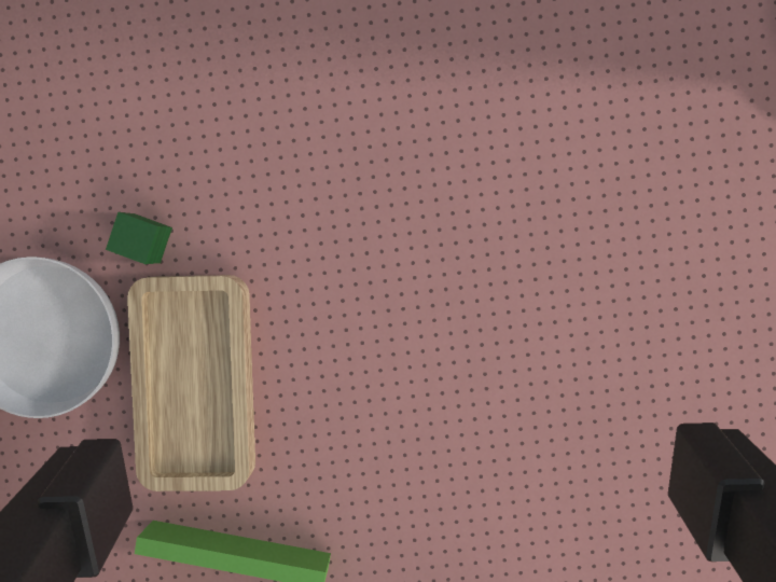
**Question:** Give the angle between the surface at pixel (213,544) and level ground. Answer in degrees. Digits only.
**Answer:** 90

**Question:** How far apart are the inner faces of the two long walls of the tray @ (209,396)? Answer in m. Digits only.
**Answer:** 0.049

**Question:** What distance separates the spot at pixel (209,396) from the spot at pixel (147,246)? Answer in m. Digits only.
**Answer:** 0.092

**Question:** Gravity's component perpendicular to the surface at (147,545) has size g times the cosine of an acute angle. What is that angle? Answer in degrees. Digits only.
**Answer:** 1

